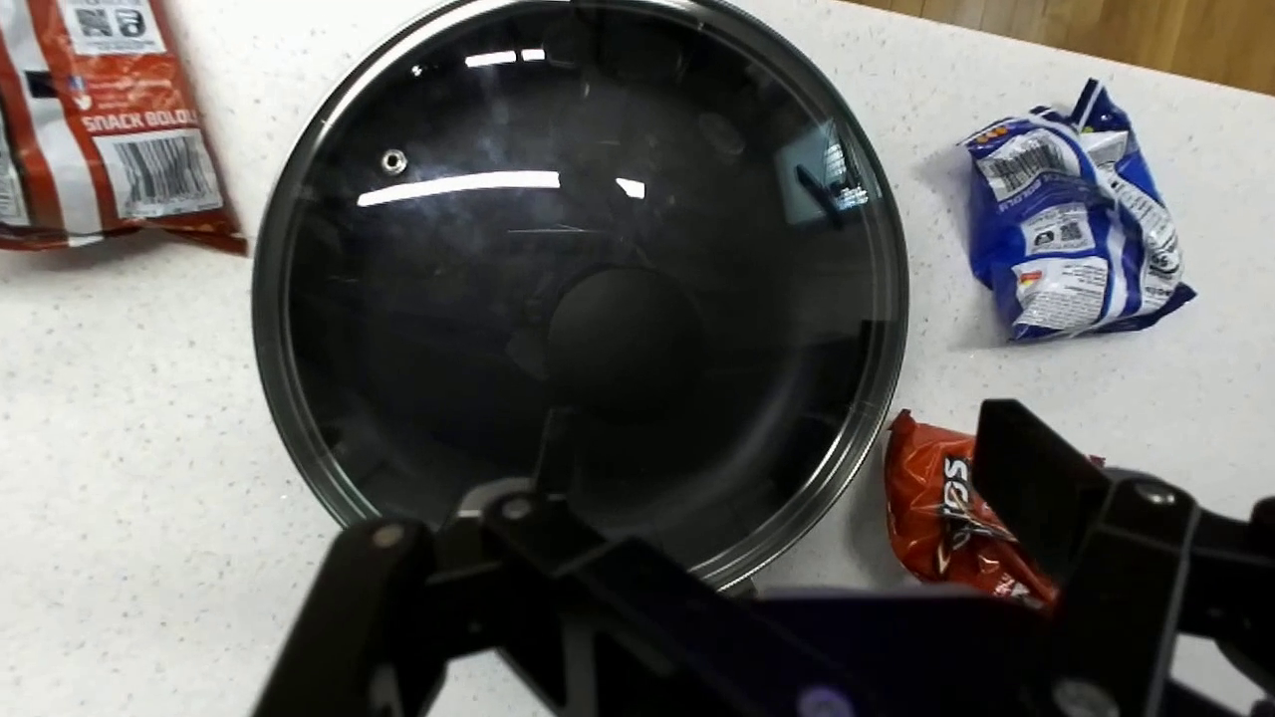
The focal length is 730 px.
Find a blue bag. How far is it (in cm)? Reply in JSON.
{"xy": [1082, 223], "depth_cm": 37.4}
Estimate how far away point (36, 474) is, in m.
0.34
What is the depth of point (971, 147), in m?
0.35
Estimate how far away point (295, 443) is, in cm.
29.7
